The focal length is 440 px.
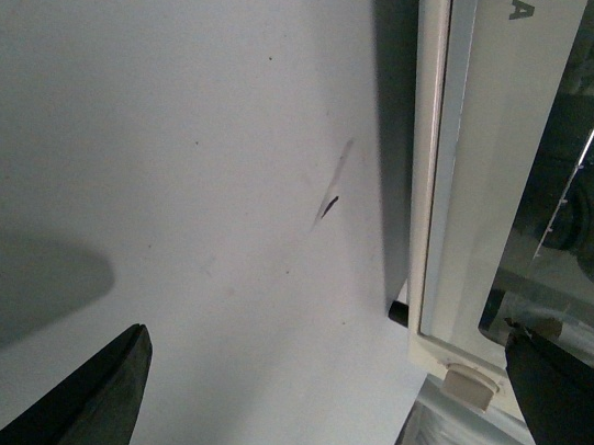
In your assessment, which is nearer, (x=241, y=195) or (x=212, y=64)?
(x=212, y=64)

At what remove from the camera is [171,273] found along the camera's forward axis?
0.117 metres

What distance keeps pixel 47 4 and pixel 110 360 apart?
6.3 cm

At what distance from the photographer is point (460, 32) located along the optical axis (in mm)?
141

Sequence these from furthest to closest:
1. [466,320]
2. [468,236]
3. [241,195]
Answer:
[466,320] → [468,236] → [241,195]

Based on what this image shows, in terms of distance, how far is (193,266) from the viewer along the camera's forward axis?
124 millimetres

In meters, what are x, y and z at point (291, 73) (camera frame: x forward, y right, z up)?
(0.133, -0.002, 0.045)

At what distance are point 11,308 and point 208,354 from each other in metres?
0.075

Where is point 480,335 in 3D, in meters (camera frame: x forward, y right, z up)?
(0.265, 0.110, -0.068)

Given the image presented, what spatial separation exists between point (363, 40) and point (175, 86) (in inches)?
3.62

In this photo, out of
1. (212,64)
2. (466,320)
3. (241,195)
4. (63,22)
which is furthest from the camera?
(466,320)

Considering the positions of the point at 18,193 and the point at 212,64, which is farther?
the point at 212,64

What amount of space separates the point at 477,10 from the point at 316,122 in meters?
0.059

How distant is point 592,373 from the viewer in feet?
0.267

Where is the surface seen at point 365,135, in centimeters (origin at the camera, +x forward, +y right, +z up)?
(19.5, 3.0, 3.8)

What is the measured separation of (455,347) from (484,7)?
0.223 m

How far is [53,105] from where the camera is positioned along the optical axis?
76 millimetres

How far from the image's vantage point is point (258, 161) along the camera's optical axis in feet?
0.437

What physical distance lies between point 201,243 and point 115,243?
0.096 ft

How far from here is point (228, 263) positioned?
13.9cm

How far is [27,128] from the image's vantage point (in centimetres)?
7.4

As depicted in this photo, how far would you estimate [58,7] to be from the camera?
0.071 m

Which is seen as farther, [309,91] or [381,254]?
[381,254]
